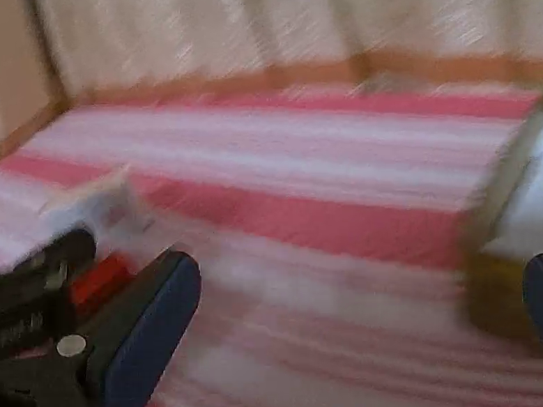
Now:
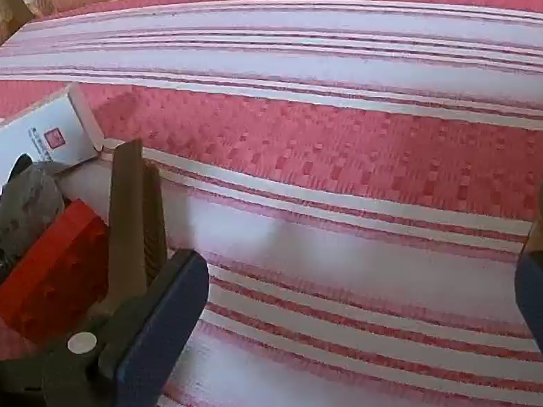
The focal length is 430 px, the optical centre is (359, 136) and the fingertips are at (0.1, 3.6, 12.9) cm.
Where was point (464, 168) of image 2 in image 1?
[426, 239]
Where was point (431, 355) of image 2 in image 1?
[404, 367]
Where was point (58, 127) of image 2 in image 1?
[112, 205]
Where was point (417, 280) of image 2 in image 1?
[386, 314]
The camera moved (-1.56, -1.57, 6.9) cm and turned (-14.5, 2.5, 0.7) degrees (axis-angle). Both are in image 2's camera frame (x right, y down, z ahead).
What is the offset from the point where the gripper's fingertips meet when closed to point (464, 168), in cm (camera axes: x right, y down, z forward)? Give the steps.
In image 1: (426, 239)
Lens distortion: small
Without the rotation = (426, 239) rotated by (14.5, -2.5, -0.7) degrees = (406, 127)
Disparity in x = 406 − 464 = -58 px
Pixels from centre = 406 − 359 = 47 px
Depth = (focal length × move right − pixels from centre × move ahead) / disparity = (430 × (-1.56) − 47 × 6.9) / (-58) = (-670.8 − 324.3) / (-58) = -995.1 / (-58) = 17.2 cm
Right of the camera = (x − centre x) × depth / focal length = (464 − 359) × 17.2 / 430 = 4.2 cm
Down from the camera = (y − centre y) × depth / focal length = (168 − 136) × 17.2 / 430 = 1.3 cm
Offset = (right, down, depth) − fingertips = (4.2, 1.3, 17.2) − (0.1, 3.6, 12.9) = (4.1, -2.3, 4.3) cm
Between the fingers? no
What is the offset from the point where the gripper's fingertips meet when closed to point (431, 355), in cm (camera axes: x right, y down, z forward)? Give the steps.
In image 1: (404, 367)
Lens distortion: large, but it mostly cancels out here
Without the rotation = (404, 367) rotated by (14.5, -2.5, -0.7) degrees = (384, 240)
Disparity in y = 240 − 355 = -115 px
Pixels from centre = 240 − 136 = 104 px
Depth = (focal length × move down − pixels from centre × move ahead) / disparity = (430 × (-1.57) − 104 × 6.9) / (-115) = (-675.1 − 717.6) / (-115) = -1392.7 / (-115) = 12.1 cm
Right of the camera ≈ 2.2 cm
Down from the camera ≈ 6.9 cm
Offset = (right, down, depth) − fingertips = (2.2, 6.9, 12.1) − (0.1, 3.6, 12.9) = (2.1, 3.3, -0.8) cm
Between the fingers? no
